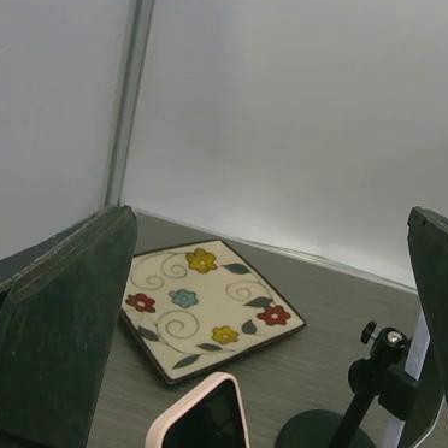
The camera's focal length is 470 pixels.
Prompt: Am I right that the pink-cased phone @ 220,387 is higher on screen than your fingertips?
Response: no

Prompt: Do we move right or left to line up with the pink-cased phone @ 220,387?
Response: left

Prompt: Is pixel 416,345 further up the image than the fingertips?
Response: no

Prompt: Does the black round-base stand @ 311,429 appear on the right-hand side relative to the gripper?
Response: yes

